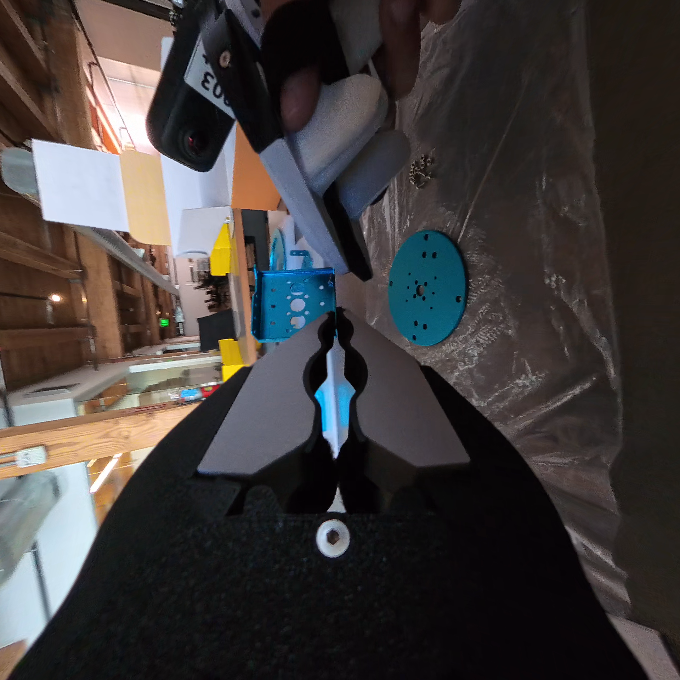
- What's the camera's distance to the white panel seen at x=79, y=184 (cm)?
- Roughly 97.2 cm from the viewpoint.
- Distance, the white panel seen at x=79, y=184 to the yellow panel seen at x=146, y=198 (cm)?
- roughly 18.8 cm
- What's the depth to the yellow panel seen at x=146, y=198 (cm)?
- The depth is 109.0 cm.
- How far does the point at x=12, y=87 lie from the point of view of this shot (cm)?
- The depth is 383.5 cm.
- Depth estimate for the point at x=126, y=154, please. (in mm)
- Maybe 1050 mm.
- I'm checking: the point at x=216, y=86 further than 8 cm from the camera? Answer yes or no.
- yes
